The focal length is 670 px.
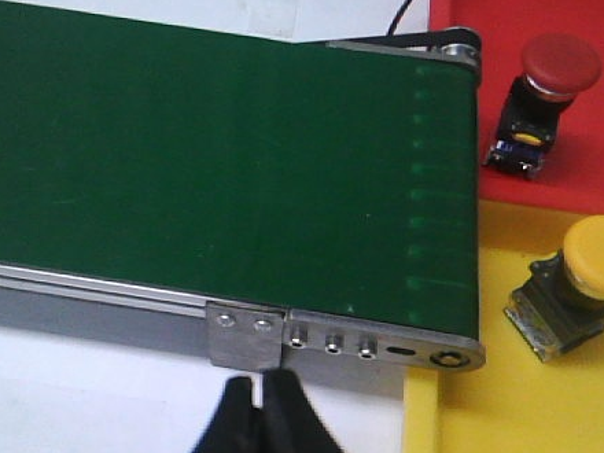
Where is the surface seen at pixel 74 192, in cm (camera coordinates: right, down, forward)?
(-10.0, -1.5, 29.1)

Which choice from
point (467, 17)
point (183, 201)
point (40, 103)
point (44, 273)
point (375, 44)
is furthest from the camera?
point (467, 17)

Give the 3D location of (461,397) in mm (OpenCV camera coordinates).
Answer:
(77, 82, 331)

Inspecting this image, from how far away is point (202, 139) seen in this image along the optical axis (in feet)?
1.024

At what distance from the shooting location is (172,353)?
33.2 centimetres

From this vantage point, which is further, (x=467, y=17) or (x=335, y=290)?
(x=467, y=17)

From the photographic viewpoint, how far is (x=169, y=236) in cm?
28.4

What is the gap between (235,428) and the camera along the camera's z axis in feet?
0.297

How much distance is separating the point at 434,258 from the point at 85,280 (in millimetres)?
146

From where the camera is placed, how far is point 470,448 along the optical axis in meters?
0.319

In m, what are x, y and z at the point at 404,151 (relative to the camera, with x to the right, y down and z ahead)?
(0.047, -0.035, 0.318)

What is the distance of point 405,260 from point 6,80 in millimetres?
207

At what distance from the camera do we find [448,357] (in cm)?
27.9

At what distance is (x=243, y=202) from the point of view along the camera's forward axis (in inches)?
11.67

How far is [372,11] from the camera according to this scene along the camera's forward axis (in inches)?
18.51

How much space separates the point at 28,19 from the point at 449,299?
24.9 centimetres

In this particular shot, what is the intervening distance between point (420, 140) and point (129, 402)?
0.185m

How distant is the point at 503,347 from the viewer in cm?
34.7

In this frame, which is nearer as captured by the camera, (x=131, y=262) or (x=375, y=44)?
(x=131, y=262)

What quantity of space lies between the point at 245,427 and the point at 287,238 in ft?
0.652

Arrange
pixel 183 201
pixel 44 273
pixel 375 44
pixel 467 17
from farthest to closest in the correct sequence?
pixel 467 17 → pixel 375 44 → pixel 183 201 → pixel 44 273

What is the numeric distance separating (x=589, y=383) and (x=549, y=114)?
13.7 cm
